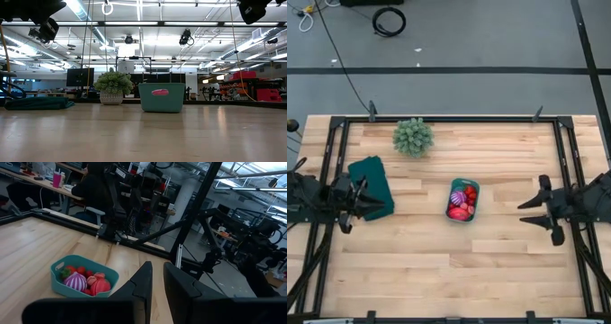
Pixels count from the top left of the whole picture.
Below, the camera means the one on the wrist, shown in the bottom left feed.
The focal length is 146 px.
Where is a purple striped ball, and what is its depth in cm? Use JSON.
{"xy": [75, 281], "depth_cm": 34.8}
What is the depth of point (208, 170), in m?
0.695
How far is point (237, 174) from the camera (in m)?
4.235
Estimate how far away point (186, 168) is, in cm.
449.1
